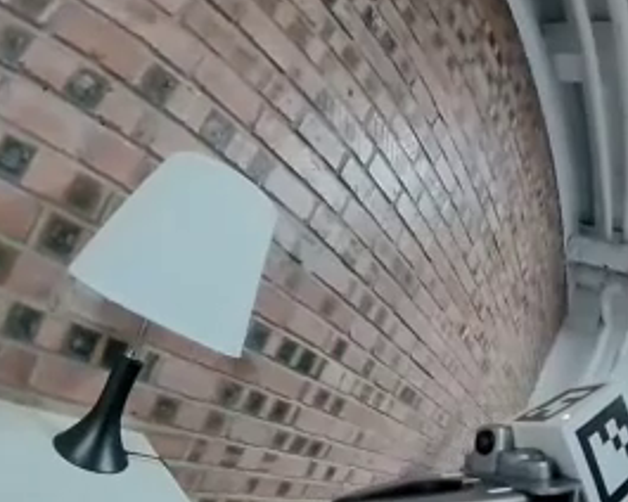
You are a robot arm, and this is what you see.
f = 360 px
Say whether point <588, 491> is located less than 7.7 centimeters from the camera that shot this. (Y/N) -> N
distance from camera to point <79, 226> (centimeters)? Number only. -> 41.5
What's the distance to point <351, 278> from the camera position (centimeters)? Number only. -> 77.7
